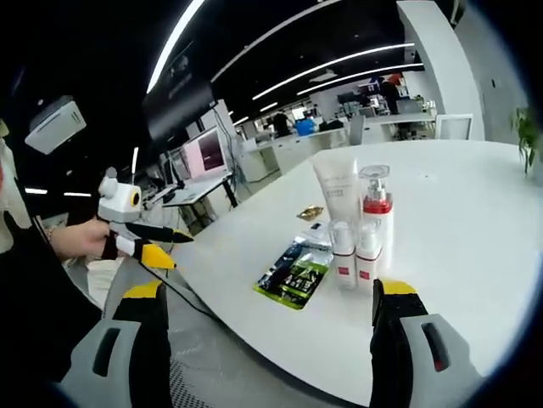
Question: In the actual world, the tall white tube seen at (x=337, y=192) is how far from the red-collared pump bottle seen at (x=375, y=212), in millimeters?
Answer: About 59 mm.

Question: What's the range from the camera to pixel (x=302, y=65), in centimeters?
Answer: About 362.4 cm.

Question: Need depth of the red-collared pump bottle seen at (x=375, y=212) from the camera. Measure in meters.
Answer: About 0.190 m.

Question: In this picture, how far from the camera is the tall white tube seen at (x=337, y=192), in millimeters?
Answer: About 226 mm.

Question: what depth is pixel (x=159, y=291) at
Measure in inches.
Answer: About 3.1 in.

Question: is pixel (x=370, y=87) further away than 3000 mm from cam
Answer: Yes.

